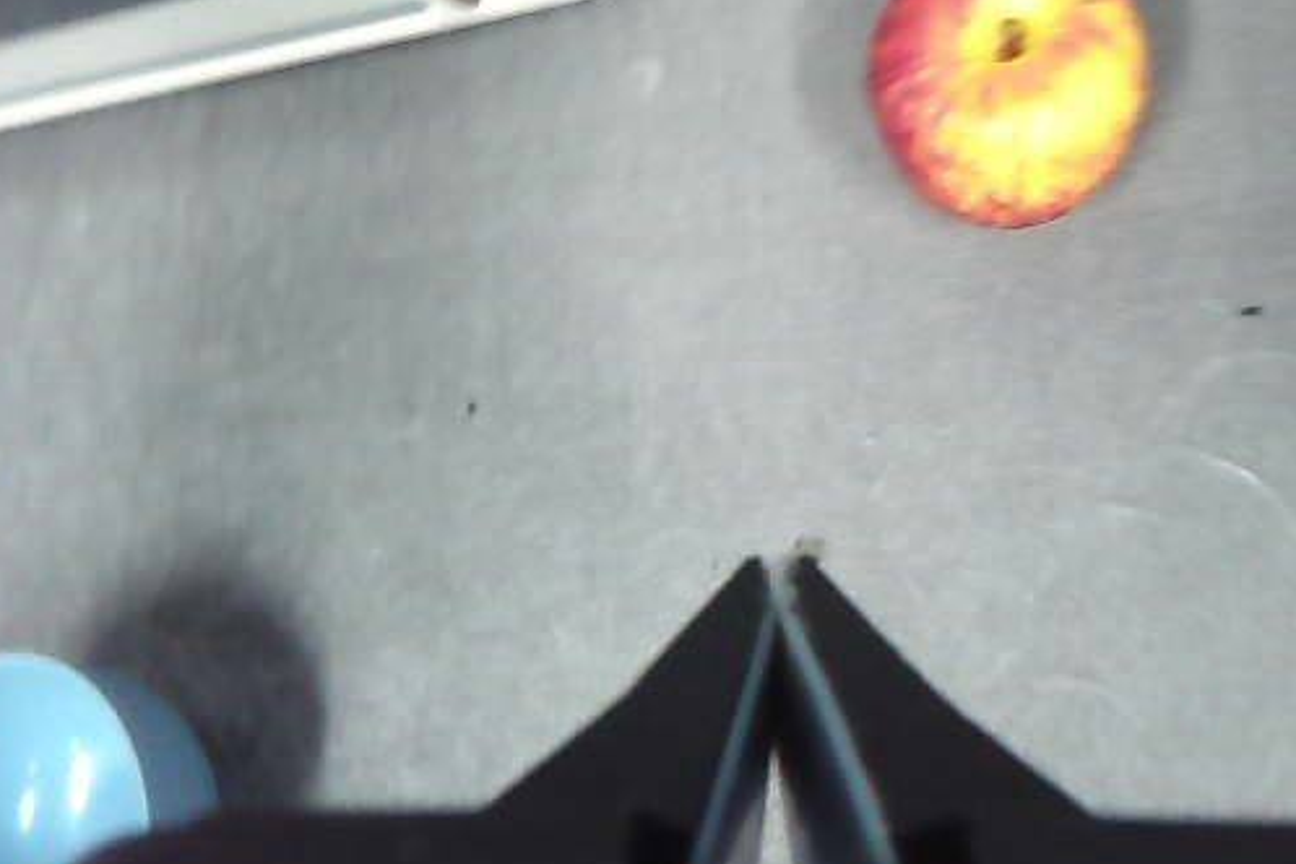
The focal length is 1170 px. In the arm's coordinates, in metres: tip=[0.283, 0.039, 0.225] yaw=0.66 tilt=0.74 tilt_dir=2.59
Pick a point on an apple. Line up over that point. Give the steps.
Apple: pixel (1011, 79)
Spot straight below the gripper: (1011, 679)
Offset right in the image ≈ 0.017 m
Offset up in the image ≈ 0.144 m
Image right, in the arm's axes = (cos(yaw), sin(yaw)) = (cos(0.66), sin(0.66)) = (0.790, 0.613)
Image up, in the arm's axes = (-sin(yaw), cos(yaw)) = (-0.613, 0.790)
Move = offset right × image right + offset up × image up = 0.017 × (0.790, 0.613) + 0.144 × (-0.613, 0.790) = (-0.075, 0.124) m
Target = tip + move = (0.283, 0.039) + (-0.075, 0.124) = (0.208, 0.163) m
Distance to move = √((-0.075)² + 0.124²) = 0.145 m
Lined up to begin with (within 0.02 m)? 0.145 ≥ 0.02, so no
